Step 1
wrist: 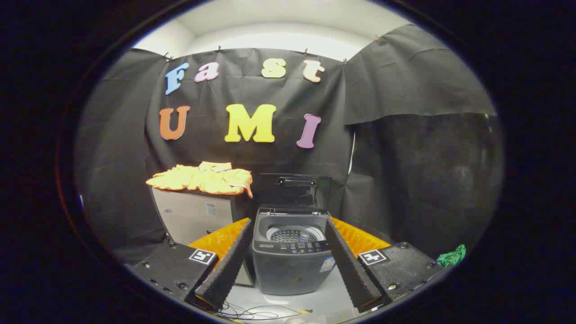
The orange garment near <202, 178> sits 17 in from the camera.
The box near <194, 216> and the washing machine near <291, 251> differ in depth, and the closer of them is the box.
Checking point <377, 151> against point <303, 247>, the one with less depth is point <303, 247>.
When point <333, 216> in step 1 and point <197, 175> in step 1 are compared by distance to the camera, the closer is point <197, 175> in step 1.
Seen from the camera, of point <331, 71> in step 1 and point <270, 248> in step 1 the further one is point <331, 71> in step 1.
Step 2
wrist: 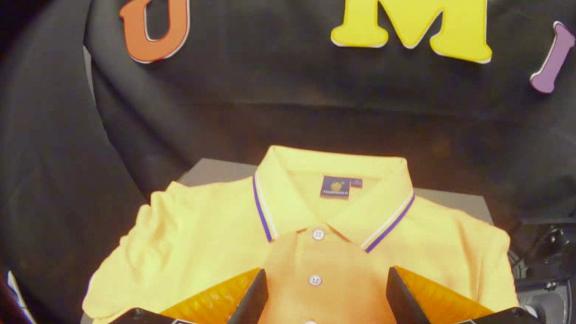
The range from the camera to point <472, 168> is 20 in.
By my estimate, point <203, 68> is 20 in from the camera.
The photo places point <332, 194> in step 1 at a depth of 42 in.
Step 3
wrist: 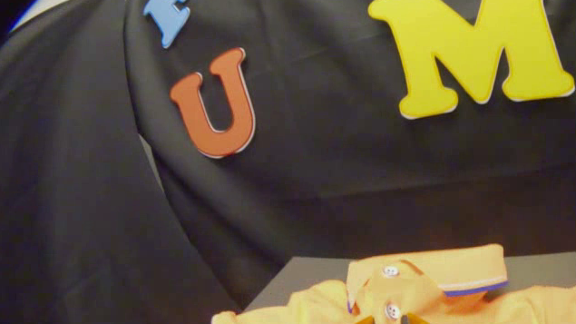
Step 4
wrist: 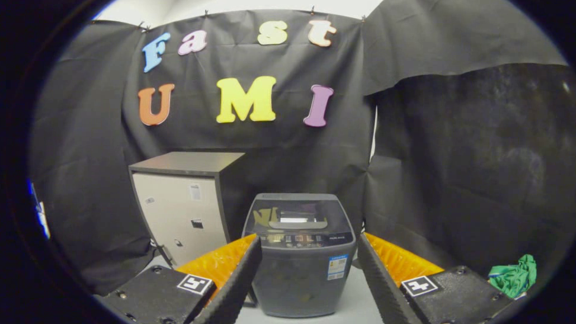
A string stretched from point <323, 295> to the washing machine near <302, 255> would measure 14 in.
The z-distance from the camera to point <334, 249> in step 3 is 27 in.
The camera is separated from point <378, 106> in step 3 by 22 in.
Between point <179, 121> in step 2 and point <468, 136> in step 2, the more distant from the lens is point <179, 121> in step 2.
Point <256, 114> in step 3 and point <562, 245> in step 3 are 32 in apart.
